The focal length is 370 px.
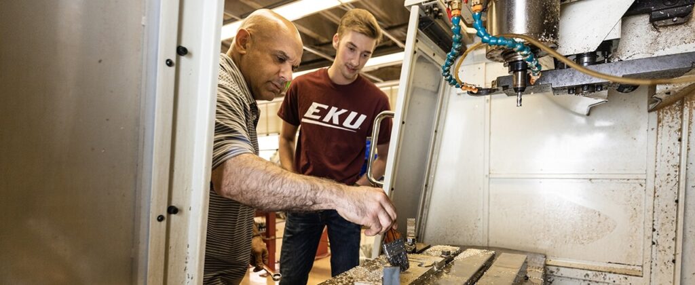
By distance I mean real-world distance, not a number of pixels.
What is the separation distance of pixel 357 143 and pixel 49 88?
4.77 feet

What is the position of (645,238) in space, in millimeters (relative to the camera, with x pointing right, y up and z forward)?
(1300, -420, 1635)

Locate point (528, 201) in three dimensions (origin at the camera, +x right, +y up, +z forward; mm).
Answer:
(906, -294, 1874)

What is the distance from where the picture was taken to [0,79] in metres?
0.49

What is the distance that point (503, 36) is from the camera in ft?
3.19

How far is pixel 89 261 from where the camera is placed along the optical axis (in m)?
0.59

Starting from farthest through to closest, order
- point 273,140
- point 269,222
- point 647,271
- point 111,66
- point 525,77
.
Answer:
point 273,140 → point 269,222 → point 647,271 → point 525,77 → point 111,66

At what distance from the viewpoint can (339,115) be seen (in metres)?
1.86

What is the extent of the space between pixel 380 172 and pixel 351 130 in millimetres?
317

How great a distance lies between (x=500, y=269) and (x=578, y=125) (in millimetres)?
938

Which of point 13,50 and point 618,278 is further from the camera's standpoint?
point 618,278

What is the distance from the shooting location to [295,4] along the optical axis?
121 inches

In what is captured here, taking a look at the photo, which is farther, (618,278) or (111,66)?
(618,278)

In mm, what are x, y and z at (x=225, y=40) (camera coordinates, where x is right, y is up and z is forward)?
(-1423, 1193, 4371)

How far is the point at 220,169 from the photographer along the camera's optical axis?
0.82 metres

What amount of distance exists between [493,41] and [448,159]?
1.18 metres

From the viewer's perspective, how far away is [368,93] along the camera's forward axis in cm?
194

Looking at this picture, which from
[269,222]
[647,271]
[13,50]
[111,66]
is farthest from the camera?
[269,222]

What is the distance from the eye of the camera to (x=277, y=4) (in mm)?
3135

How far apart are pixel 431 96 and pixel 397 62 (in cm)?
281

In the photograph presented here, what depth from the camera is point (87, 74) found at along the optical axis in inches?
22.2

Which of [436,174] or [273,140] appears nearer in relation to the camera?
[436,174]

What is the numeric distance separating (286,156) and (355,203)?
1.19 m
